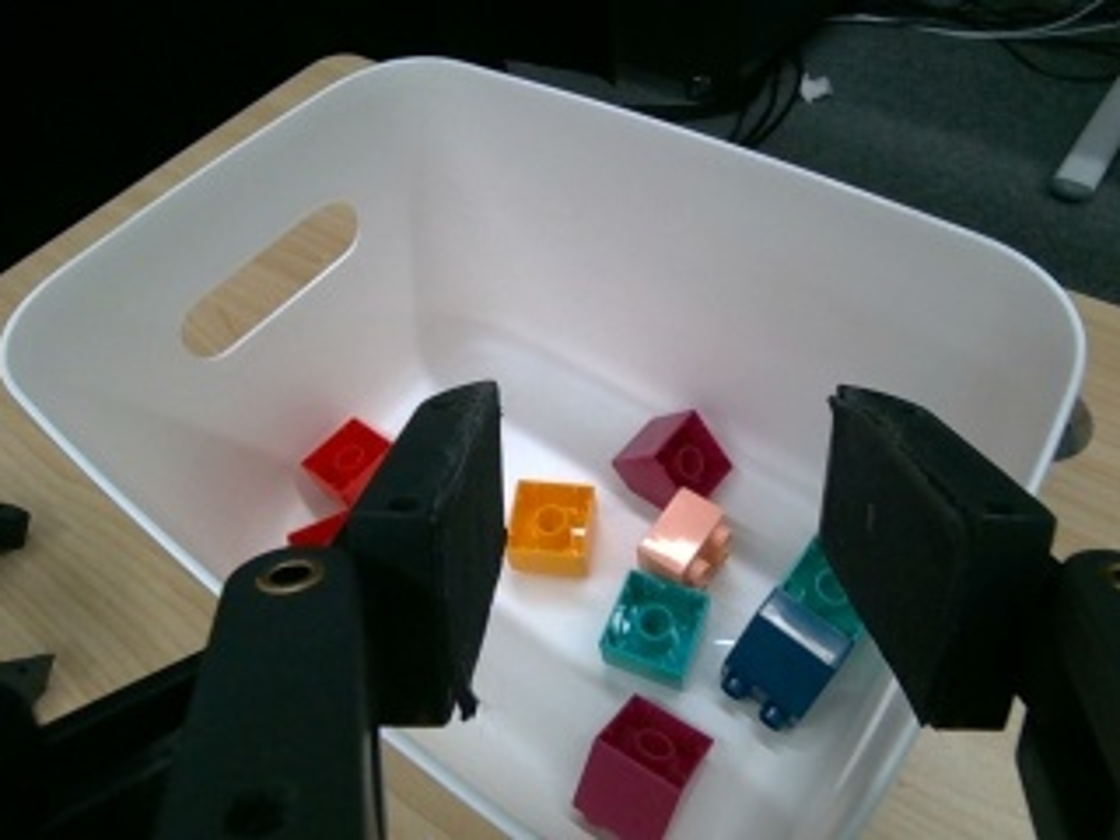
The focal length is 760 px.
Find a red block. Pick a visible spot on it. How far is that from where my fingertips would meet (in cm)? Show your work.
Where the fingertips would meet: at (663, 478), depth ≈ 11.2 cm
Red block: at (649, 750), depth ≈ 25.5 cm
Forward = object depth - fingertip depth = 25.5 - 11.2 = 14.3 cm
Right of the fingertips ≈ 0.7 cm
Down from the fingertips ≈ 10.2 cm
Straight-line distance = √(forward² + right² + down²) = √(14.3² + 0.7² + 10.2²) = 17.6 cm
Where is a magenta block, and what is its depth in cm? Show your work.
Position in the image: (670, 460)
Edge pixels: (640, 496), (709, 427)
Apparent size = √((709 - 640)² + (496 - 427)²) = 98 px
Actual size ≈ 4.1 cm
Distance from the camera = focal length · actual size / apparent size = 760 · 4.1 / 98 = 31.8 cm
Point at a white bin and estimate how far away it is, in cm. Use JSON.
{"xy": [596, 260], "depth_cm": 30.5}
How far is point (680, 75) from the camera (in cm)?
157.4
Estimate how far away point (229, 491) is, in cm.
30.1
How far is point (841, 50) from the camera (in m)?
1.692
